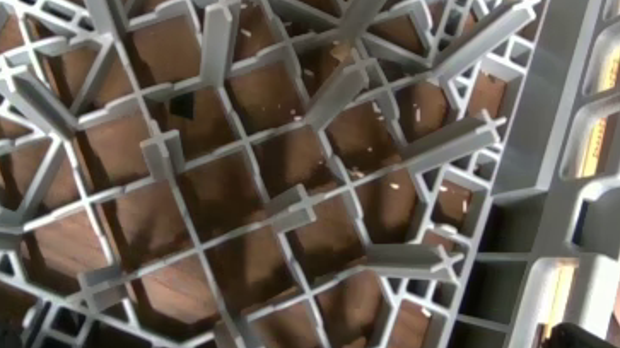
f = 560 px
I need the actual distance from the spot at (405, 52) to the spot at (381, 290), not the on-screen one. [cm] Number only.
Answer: 12.3
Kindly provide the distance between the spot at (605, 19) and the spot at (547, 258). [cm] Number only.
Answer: 12.0
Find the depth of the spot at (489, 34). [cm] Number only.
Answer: 24.3
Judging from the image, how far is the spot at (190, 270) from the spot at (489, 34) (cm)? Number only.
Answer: 17.4
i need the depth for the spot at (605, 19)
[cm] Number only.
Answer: 26.2
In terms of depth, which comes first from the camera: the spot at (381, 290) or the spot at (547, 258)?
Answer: spot at (547, 258)
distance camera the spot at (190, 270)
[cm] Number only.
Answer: 26.6
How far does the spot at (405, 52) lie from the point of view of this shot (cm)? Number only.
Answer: 29.0
